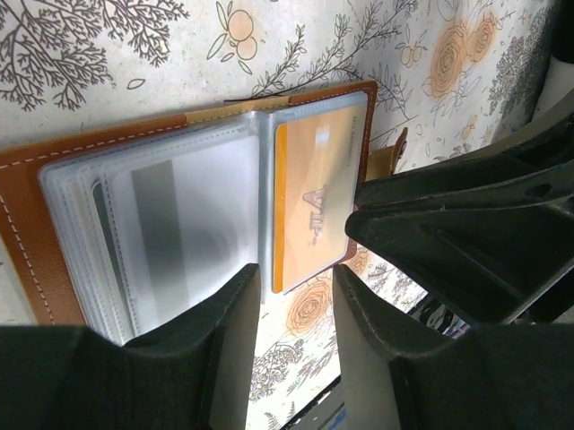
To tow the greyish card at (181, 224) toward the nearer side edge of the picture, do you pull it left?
yes
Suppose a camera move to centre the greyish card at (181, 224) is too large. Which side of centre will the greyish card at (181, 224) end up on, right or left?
right
